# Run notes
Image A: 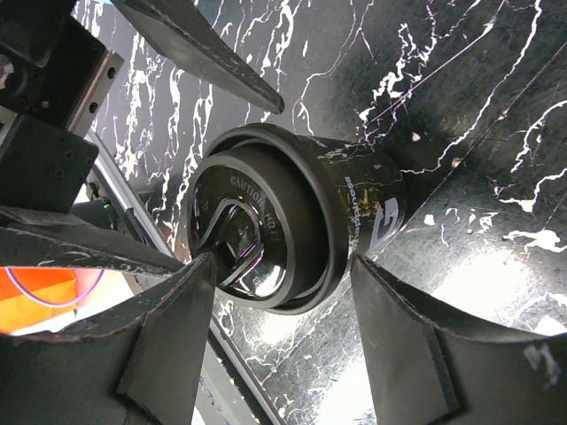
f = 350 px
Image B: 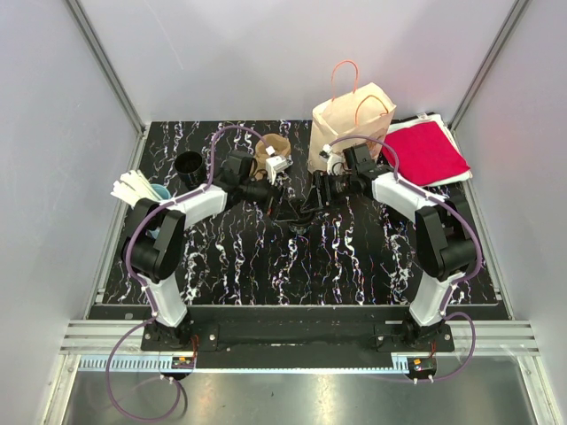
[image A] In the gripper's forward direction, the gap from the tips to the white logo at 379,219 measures 3cm.
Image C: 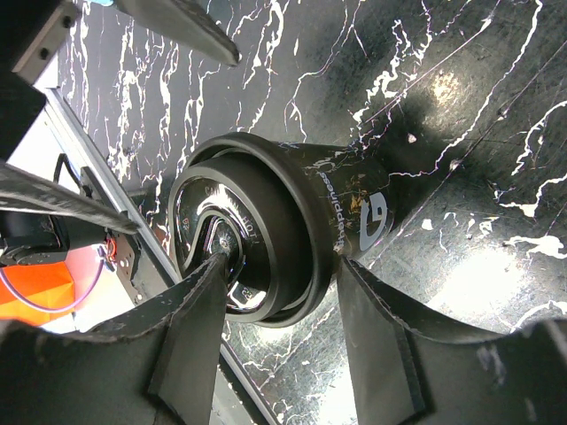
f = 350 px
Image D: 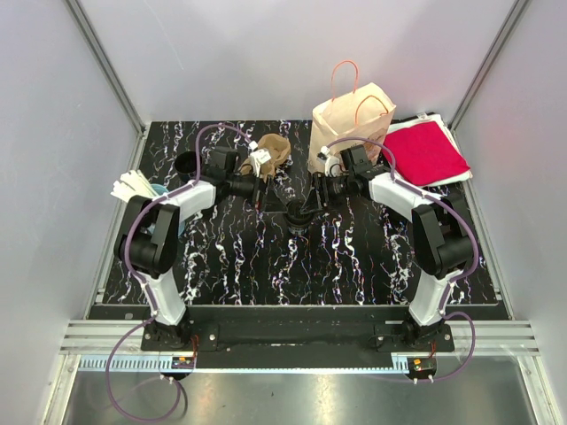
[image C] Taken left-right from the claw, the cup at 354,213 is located 3cm right.
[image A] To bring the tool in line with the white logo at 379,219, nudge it right.
